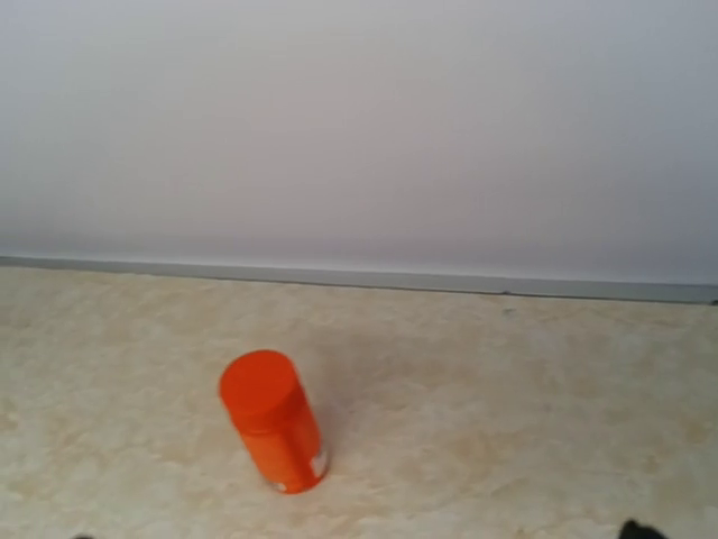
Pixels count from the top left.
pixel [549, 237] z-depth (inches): 20
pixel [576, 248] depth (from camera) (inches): 20
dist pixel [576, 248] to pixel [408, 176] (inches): 7
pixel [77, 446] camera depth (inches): 18
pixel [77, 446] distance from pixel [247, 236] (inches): 11
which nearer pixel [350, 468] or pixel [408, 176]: pixel [350, 468]
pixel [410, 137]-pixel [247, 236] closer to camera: pixel [410, 137]
